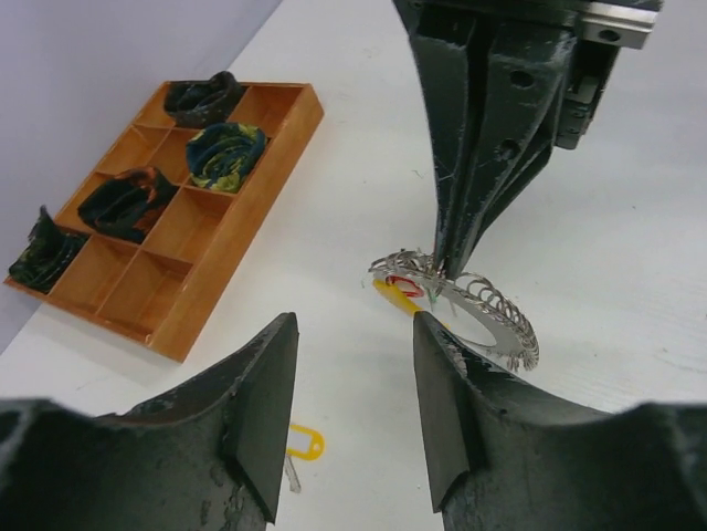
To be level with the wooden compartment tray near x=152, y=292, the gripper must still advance one hundred ninety-nine millimetres.
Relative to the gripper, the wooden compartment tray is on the left.
